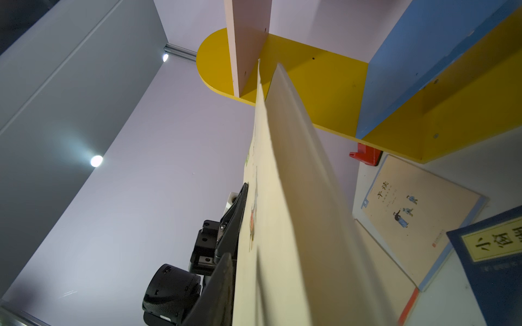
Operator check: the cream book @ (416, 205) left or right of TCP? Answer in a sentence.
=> The side of the gripper that the cream book @ (416, 205) is on is the right.
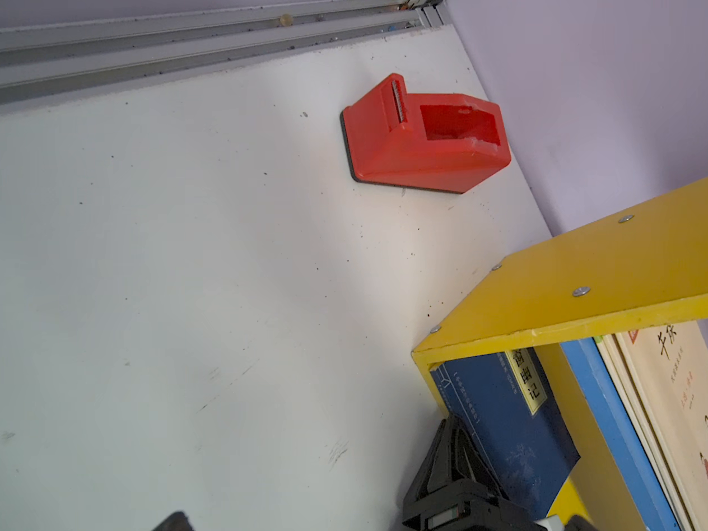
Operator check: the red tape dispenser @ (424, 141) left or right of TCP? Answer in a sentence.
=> The side of the gripper that the red tape dispenser @ (424, 141) is on is the right.
